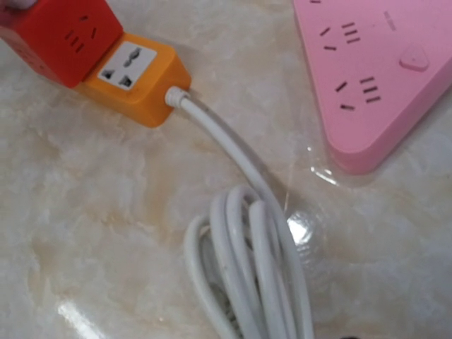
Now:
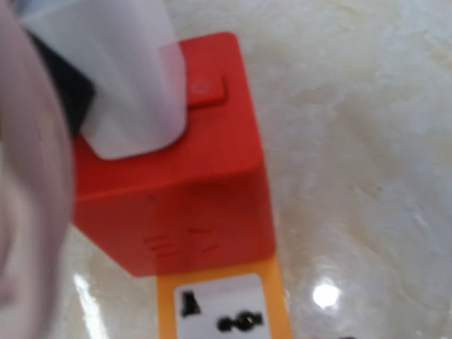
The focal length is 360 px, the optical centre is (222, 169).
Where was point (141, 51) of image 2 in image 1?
out of view
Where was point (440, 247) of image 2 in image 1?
[260, 131]
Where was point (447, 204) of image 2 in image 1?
[258, 100]
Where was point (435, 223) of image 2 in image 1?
[252, 116]
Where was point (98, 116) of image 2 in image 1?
out of view
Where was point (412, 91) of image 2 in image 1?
[218, 30]
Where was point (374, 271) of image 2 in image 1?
[217, 165]
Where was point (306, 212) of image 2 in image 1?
[161, 146]
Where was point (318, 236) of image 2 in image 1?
[173, 158]
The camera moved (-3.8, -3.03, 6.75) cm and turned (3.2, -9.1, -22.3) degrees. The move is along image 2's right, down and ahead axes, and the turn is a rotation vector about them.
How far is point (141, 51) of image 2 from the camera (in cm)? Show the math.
In image 1: out of view, so can't triangulate
Depth by eye ≈ 6.9 cm
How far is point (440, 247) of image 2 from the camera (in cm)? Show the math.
In image 1: (260, 131)
Lens distortion: too large to triangulate
Depth by eye ≈ 14.9 cm
